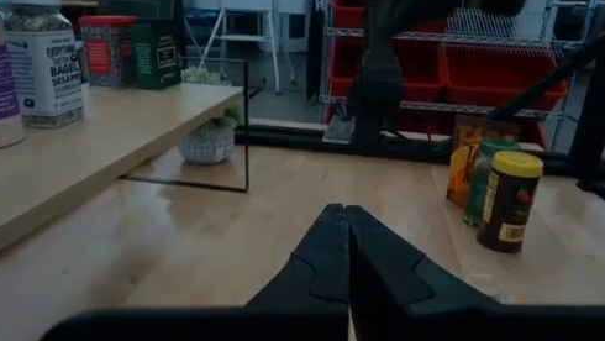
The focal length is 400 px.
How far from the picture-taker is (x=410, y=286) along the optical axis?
6.4cm

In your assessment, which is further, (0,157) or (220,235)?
(220,235)

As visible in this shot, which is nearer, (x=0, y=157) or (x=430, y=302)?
(x=430, y=302)

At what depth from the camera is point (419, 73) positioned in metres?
1.967

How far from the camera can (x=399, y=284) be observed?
0.213ft

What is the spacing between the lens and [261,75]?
4.392 metres

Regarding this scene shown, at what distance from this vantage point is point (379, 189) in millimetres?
595

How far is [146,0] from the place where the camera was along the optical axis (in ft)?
9.474

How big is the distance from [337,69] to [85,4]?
8.173 ft

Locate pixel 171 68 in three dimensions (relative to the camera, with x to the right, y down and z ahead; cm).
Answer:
(-15.9, -12.4, 48.3)

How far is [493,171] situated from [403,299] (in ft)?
1.371

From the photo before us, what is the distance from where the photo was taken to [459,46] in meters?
1.923

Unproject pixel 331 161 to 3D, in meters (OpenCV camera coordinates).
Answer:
(0.051, -0.016, 0.698)

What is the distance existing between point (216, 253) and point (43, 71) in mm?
232

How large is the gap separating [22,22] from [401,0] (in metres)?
0.308

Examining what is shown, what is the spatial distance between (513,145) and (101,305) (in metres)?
0.464

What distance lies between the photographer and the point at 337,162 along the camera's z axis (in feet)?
2.272

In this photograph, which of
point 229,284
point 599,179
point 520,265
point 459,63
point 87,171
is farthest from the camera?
point 459,63

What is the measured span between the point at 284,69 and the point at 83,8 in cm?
201.6

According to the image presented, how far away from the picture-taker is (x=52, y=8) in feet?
0.986

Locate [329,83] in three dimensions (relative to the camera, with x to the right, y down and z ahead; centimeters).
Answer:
(13.9, -45.1, 205.7)

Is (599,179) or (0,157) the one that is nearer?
(0,157)

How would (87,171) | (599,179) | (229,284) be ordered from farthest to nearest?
(599,179) > (229,284) > (87,171)
